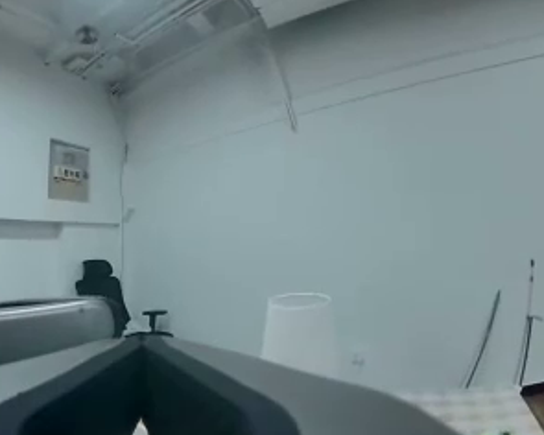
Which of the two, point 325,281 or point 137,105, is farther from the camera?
point 137,105

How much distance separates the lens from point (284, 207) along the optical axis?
6.754 ft

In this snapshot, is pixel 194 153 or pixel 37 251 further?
pixel 194 153

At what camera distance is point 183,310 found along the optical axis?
2.269 meters

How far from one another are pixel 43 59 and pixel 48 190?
123.5 cm

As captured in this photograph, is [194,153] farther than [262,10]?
Yes

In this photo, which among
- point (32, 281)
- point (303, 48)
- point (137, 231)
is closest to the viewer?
point (32, 281)

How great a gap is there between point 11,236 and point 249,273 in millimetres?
1810

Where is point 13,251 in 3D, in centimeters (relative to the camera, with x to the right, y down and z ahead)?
(-177.3, 30.6, 139.4)

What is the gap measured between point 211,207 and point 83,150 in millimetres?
1291

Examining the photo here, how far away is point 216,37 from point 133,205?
5.791 feet

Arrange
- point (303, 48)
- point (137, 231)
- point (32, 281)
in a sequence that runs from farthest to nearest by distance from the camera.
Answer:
point (137, 231)
point (303, 48)
point (32, 281)

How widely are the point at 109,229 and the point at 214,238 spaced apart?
1.061 metres

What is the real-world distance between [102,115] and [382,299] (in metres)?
2.817

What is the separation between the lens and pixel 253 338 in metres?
2.099

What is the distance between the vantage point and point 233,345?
214.1cm

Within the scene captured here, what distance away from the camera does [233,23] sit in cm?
211.4

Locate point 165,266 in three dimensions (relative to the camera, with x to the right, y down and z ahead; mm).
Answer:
(-906, 451, 2335)

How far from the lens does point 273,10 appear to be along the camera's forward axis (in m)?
1.775

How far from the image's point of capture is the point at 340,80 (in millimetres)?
1952

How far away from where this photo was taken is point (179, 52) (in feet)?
7.506

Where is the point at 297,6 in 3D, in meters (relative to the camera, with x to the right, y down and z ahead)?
(0.306, -1.454, 1.784)

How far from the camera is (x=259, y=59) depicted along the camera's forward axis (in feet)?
6.940
